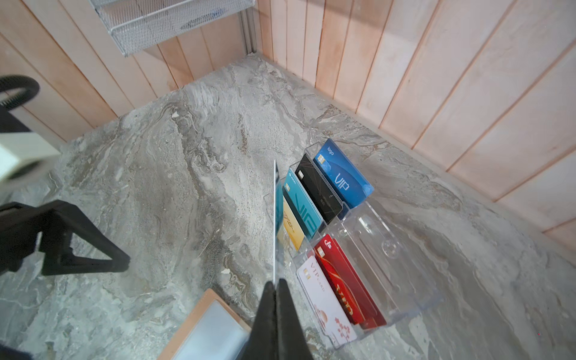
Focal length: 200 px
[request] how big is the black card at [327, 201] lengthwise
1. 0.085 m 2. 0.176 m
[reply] 1
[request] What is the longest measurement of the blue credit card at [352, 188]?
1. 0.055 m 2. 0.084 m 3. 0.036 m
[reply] 2
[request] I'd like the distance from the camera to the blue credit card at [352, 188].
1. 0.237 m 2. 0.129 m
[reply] 1
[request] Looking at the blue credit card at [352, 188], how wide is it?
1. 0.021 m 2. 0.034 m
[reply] 2
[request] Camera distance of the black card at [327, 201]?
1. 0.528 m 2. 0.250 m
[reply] 2
